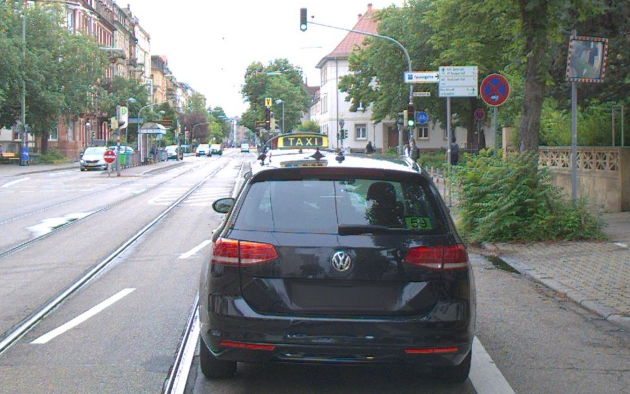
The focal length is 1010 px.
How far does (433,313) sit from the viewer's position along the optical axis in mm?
5786

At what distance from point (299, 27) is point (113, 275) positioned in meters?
26.6

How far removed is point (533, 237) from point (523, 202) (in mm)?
848

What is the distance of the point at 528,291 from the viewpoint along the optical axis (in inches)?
456

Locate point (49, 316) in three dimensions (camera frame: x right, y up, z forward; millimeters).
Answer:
(-2435, -1041, 9310)

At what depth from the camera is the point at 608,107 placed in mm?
27855

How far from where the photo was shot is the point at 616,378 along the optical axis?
7.22 meters

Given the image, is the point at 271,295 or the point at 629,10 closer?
the point at 271,295

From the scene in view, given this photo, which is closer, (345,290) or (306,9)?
(345,290)

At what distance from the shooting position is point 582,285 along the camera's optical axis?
11870 mm

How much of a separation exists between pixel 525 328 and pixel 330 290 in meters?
3.84

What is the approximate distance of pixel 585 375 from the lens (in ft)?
23.7

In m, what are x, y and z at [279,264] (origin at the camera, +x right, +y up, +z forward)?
(-0.21, -0.37, 5.86)

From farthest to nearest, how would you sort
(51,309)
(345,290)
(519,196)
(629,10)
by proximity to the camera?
(629,10), (519,196), (51,309), (345,290)

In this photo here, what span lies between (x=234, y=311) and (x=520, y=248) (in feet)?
36.2

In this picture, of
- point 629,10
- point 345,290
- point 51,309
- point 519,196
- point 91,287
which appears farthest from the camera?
point 629,10

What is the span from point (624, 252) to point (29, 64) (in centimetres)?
5934

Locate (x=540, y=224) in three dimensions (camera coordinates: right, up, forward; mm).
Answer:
(3764, -437, 16945)

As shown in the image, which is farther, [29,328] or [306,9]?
[306,9]

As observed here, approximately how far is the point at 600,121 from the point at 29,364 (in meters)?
21.8

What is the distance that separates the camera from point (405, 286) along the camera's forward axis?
5793mm

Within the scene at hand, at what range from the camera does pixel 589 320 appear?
9573 millimetres

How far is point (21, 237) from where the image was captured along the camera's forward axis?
17229mm
